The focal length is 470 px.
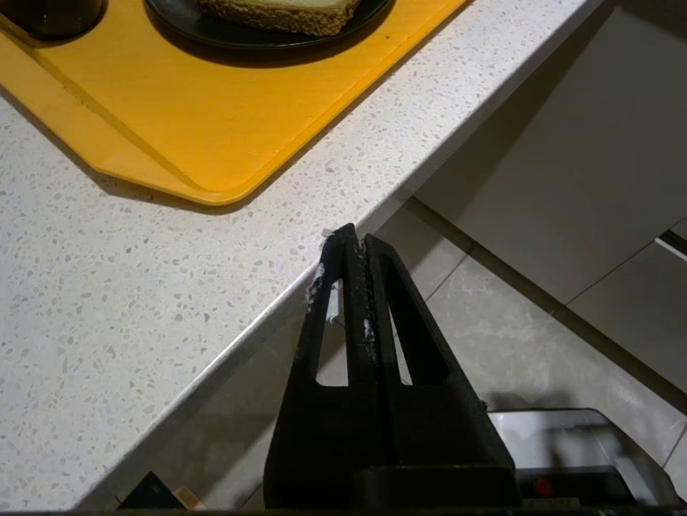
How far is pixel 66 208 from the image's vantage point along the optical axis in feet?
0.902

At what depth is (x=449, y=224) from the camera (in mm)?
1237

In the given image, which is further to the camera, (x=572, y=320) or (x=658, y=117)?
(x=572, y=320)

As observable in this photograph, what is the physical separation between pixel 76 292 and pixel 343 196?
16.2cm

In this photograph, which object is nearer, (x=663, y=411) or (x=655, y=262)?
(x=655, y=262)

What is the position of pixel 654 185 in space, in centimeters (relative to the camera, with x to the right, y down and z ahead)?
(44.8, -10.4, 70.4)

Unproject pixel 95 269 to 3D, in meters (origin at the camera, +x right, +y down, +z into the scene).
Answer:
(-0.141, 0.006, 0.259)

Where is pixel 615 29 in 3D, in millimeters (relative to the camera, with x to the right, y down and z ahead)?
(328, -277, 590)

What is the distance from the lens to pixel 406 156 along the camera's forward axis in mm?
301

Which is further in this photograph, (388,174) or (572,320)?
(572,320)

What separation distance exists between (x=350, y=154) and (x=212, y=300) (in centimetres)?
12.6

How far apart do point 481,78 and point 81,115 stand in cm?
26.1

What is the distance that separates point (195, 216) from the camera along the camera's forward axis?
0.905ft

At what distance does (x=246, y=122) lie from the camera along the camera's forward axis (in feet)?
1.003

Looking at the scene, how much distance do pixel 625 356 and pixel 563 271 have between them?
12.22 inches

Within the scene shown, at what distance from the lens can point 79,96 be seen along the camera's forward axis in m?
0.298

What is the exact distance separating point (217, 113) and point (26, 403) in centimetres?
20.3

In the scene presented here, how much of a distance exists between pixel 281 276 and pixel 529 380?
38.42 inches

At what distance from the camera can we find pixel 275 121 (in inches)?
12.07

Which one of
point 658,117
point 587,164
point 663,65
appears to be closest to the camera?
point 663,65

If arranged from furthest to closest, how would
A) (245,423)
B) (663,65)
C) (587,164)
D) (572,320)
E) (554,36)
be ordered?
(572,320) > (245,423) > (587,164) > (663,65) > (554,36)

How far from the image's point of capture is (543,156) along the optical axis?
80.6cm

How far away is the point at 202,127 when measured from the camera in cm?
30.2
